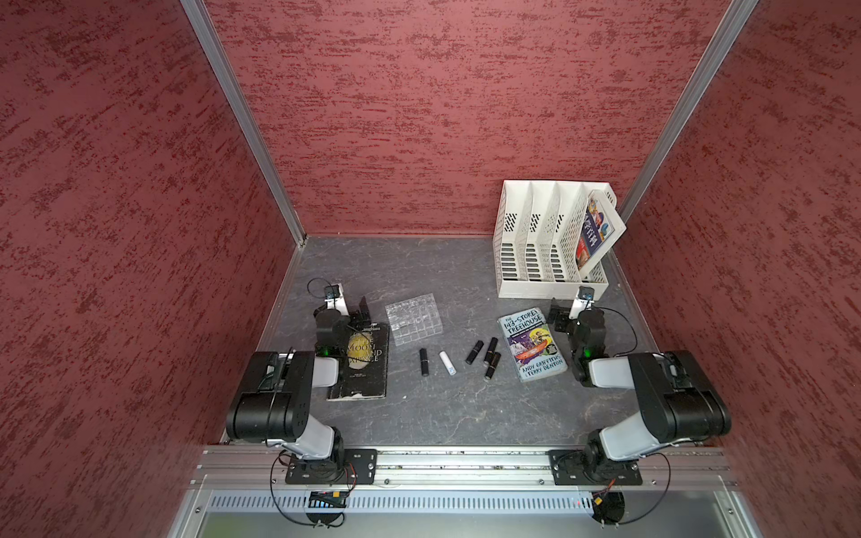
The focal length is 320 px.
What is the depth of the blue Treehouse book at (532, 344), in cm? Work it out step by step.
Endpoints: (517, 311), (546, 378)
Actual size ~ 20.5 cm
Apparent size = sqrt((546 - 517)**2 + (378 - 311)**2) = 73 px
Depth = focal length * actual size / apparent size = 320 * 20.5 / 73 = 89.9 cm
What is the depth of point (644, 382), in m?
0.498
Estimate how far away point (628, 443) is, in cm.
58.0
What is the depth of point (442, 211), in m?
1.180
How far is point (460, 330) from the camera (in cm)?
98.7
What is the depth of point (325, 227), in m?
1.242
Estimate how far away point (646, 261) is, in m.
1.073
